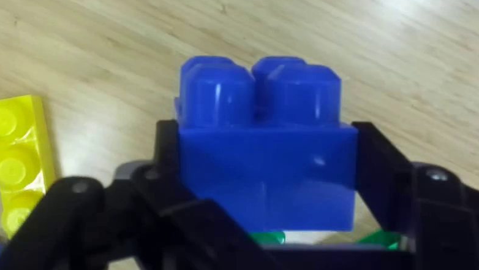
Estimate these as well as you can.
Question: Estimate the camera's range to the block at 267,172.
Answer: The block at 267,172 has a depth from the camera of 151 millimetres.

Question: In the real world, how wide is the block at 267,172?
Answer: The real-world width of the block at 267,172 is close to 60 millimetres.

